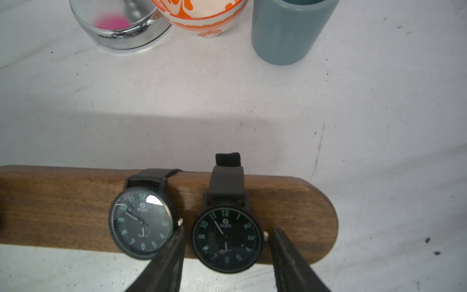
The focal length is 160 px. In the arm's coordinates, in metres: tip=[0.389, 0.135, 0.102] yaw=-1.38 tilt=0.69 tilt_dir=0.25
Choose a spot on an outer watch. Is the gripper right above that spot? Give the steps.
Outer watch: pixel (227, 239)
Going straight down, the gripper lands at: (227, 239)
Offset right in the picture ≈ 0.000 m
Offset up in the picture ≈ 0.001 m
Picture right, in the arm's axes = (cos(yaw), sin(yaw)) = (cos(-1.38), sin(-1.38)) = (0.190, -0.982)
Picture up, in the arm's axes = (-sin(yaw), cos(yaw)) = (0.982, 0.190)
Move = offset right × picture right + offset up × picture up = 0.000 × (0.190, -0.982) + 0.001 × (0.982, 0.190) = (0.001, 0.000) m
Goal = tip + move = (0.389, 0.135) + (0.001, 0.000) = (0.390, 0.135) m
Length of the move = √(0.001² + 0.000²) = 0.001 m
Lined up (within 0.02 m)? 0.001 < 0.02, so yes
